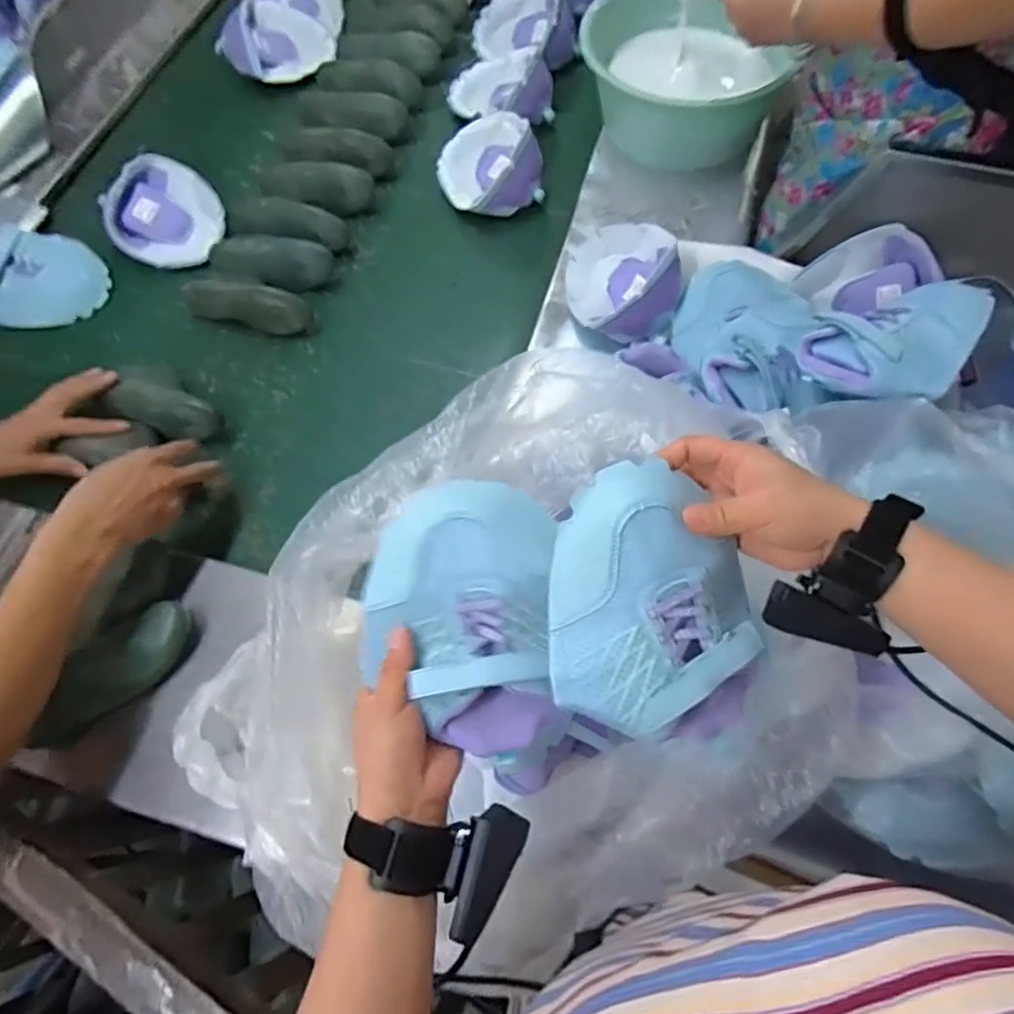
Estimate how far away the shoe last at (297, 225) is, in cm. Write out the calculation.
Edge pixels: (228, 210), (351, 236)
Real span ≈ 18.2 cm
Span in the image = √((351 − 228)² + (236 − 210)²) = 126 px
Focal length ≈ 580 px
Distance from the camera = focal length × real span ÷ span in the image = 580 × 18.2 ÷ 126 = 83.8 cm
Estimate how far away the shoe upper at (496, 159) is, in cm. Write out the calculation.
Edge pixels: (436, 165), (543, 165)
Real span ≈ 15.9 cm
Span in the image = 543 − 436 = 107 px
Distance from the camera = focal length × real span ÷ span in the image = 580 × 15.9 ÷ 107 = 86.2 cm
